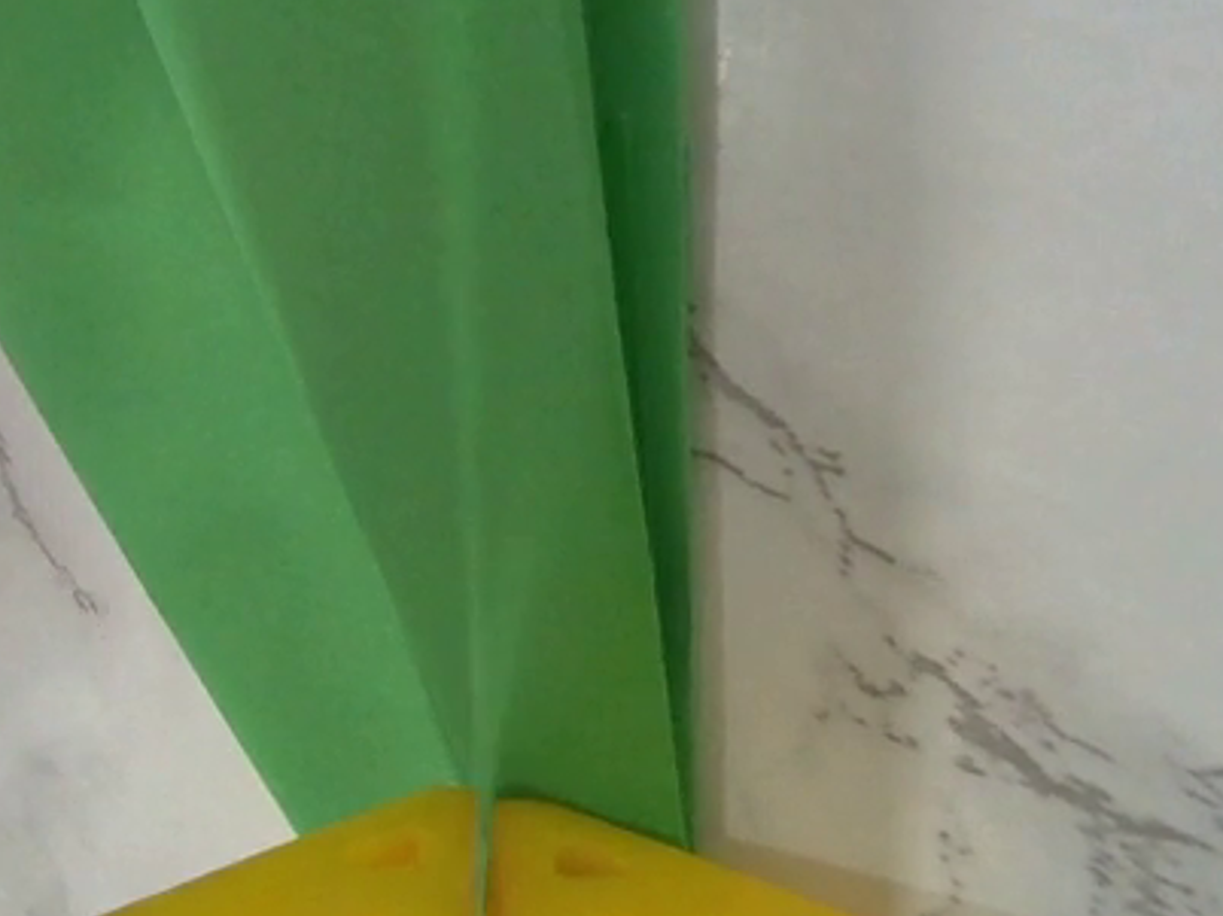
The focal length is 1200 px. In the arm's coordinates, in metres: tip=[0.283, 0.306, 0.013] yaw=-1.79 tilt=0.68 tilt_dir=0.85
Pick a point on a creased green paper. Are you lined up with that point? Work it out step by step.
Creased green paper: at (238, 41)
Going straight down, the gripper lands at: (505, 847)
Offset right in the image ≈ -0.020 m
Offset up in the image ≈ 0.063 m
Image right, in the arm's axes = (cos(yaw), sin(yaw)) = (cos(-1.79), sin(-1.79)) = (-0.217, -0.976)
Image up, in the arm's axes = (-sin(yaw), cos(yaw)) = (0.976, -0.217)
Move = offset right × image right + offset up × image up = -0.020 × (-0.217, -0.976) + 0.063 × (0.976, -0.217) = (0.066, 0.006) m
Target = tip + move = (0.283, 0.306) + (0.066, 0.006) = (0.349, 0.312) m
Length of the move = √(0.066² + 0.006²) = 0.066 m
Lined up (within 0.02 m)? 0.066 ≥ 0.02, so no
